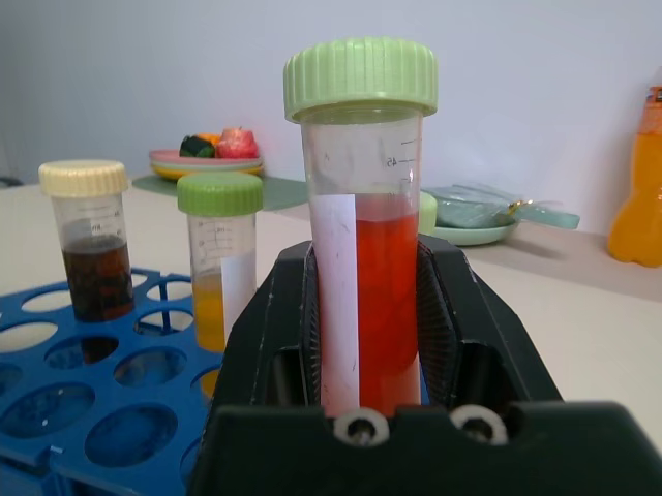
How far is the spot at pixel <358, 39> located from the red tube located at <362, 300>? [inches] 1.9 inches
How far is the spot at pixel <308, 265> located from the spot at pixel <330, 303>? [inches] 0.4 inches
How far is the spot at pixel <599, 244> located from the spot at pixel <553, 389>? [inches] 19.8 inches
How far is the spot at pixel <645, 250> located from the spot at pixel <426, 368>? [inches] 18.3 inches
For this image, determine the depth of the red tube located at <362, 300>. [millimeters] 84 millimeters
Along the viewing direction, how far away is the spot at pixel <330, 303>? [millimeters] 86 millimeters
